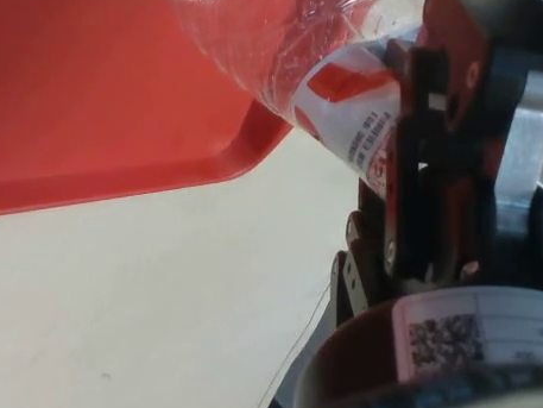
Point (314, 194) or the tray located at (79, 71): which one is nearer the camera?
the tray located at (79, 71)
